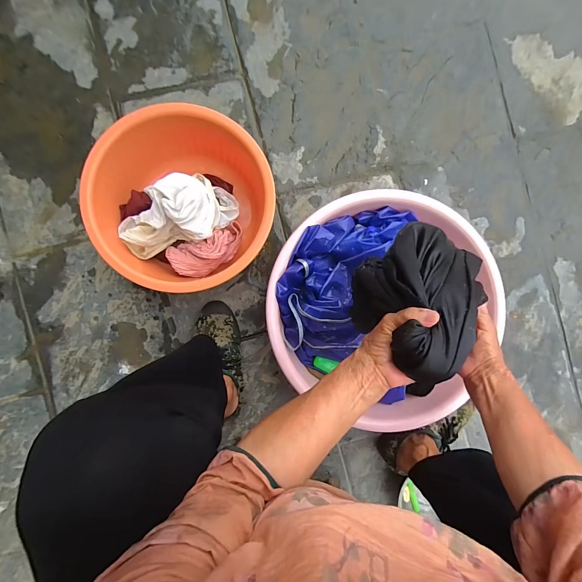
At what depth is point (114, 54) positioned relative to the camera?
66.2cm

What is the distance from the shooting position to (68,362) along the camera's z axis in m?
0.656

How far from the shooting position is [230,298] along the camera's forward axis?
673mm

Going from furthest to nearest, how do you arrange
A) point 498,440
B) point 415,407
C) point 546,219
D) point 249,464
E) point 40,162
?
point 546,219 > point 40,162 > point 415,407 > point 498,440 > point 249,464

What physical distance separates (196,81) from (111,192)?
0.349 m

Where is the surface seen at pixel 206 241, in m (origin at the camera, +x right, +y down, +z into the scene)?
(-0.174, -0.103, 0.593)

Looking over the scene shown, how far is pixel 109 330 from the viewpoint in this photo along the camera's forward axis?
0.662 metres

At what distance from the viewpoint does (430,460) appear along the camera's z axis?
0.557 m

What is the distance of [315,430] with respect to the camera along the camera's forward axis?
0.315 m

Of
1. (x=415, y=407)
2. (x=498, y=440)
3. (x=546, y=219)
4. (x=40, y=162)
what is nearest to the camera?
(x=498, y=440)

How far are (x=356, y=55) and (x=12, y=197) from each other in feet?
2.846

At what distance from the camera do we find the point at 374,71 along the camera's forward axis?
2.281 feet

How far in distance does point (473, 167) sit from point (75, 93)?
95.6 centimetres

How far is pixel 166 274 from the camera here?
0.616 m

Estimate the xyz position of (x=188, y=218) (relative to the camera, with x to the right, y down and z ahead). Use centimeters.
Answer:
(-19.3, -13.6, 54.0)

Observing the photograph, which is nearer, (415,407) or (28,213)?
(415,407)

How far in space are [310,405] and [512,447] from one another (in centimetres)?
24.5

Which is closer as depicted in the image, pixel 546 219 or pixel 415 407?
pixel 415 407

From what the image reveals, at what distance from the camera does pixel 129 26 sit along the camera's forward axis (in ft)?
2.173

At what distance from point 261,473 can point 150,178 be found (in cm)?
59.8

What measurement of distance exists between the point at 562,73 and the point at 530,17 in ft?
0.535

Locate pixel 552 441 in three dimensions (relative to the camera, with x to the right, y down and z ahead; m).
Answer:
(0.298, 0.172, 0.328)

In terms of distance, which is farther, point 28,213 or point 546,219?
point 546,219
